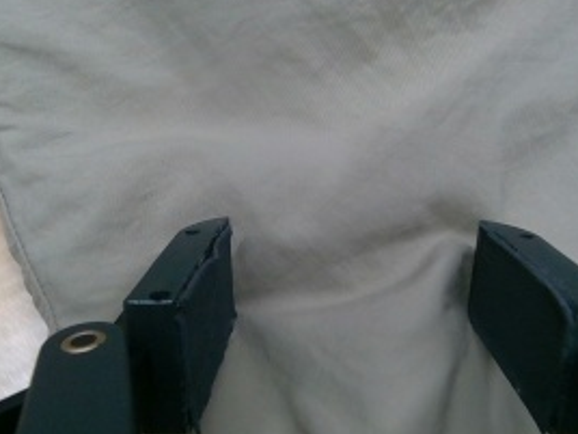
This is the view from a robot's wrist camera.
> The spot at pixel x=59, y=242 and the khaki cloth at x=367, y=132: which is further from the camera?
the khaki cloth at x=367, y=132
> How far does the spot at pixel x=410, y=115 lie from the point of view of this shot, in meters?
about 0.124 meters
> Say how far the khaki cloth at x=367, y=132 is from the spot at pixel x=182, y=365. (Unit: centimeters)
about 7.6 centimeters
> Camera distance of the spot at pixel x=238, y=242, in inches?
about 3.9 inches
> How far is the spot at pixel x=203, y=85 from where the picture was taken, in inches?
about 5.1 inches
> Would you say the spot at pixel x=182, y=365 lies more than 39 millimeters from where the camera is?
yes
